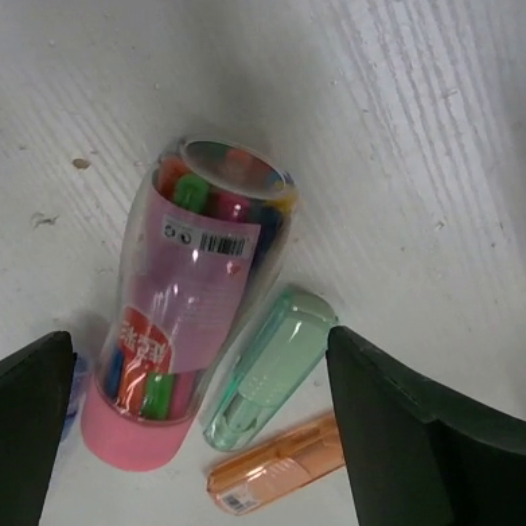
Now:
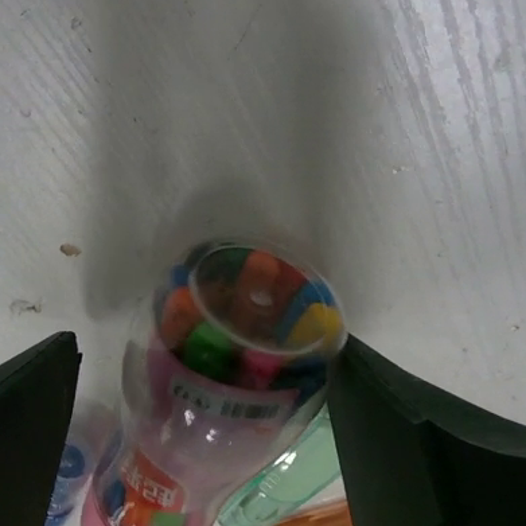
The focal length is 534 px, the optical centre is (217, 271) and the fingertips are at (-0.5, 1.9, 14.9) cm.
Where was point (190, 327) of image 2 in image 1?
[179, 176]
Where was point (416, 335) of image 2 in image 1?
[362, 234]
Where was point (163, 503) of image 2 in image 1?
[154, 360]
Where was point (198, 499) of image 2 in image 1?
[185, 358]
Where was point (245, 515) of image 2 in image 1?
[228, 426]
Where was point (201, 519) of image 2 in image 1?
[190, 385]
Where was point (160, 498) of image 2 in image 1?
[151, 354]
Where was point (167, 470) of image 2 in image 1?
[157, 322]
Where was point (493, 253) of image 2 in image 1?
[412, 155]
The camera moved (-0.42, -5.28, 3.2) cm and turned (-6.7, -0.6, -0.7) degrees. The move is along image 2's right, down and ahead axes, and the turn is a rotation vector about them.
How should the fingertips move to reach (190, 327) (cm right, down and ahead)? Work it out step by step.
Same point in image 1: (179, 176)
Lens distortion: small
Corrected for the turn = (179, 176) rotated by (6.7, 0.6, 0.7) degrees = (185, 110)
Parallax in y = 110 - 327 = -217 px
Pixels from centre = 110 - 271 = -161 px
Depth = (focal length * move down - pixels from centre * move ahead) / parallax = (534 * (-5.28) - (-161) * 3.2) / (-217) = (-2819.52 - (-515.2)) / (-217) = -2304.32 / (-217) = 10.6 cm
Right of the camera = (x - centre x) * depth / focal length = (190 - 217) * 10.6 / 534 = -0.5 cm
Down from the camera = (y - centre y) * depth / focal length = (327 - 271) * 10.6 / 534 = 1.1 cm
From the fingertips = (right, down, depth) - fingertips = (-0.5, 1.1, 10.6) - (-0.5, 1.9, 14.9) = (0.0, -0.8, -4.3) cm
If I closed now, would that point be between the fingertips? no
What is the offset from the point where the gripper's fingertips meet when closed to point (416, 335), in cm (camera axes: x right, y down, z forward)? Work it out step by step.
Same point in image 1: (362, 234)
Lens distortion: small
Corrected for the turn = (362, 234) rotated by (6.7, 0.6, 0.7) degrees = (371, 172)
Parallax in y = 172 - 335 = -163 px
Pixels from centre = 172 - 271 = -99 px
Depth = (focal length * move down - pixels from centre * move ahead) / parallax = (534 * (-5.28) - (-99) * 3.2) / (-163) = (-2819.52 - (-316.8)) / (-163) = -2502.72 / (-163) = 15.4 cm
Right of the camera = (x - centre x) * depth / focal length = (416 - 217) * 15.4 / 534 = 5.7 cm
Down from the camera = (y - centre y) * depth / focal length = (335 - 271) * 15.4 / 534 = 1.8 cm
From the fingertips = (right, down, depth) - fingertips = (5.7, 1.8, 15.4) - (-0.5, 1.9, 14.9) = (6.2, -0.1, 0.5) cm
If I closed now, would that point be between the fingertips? no
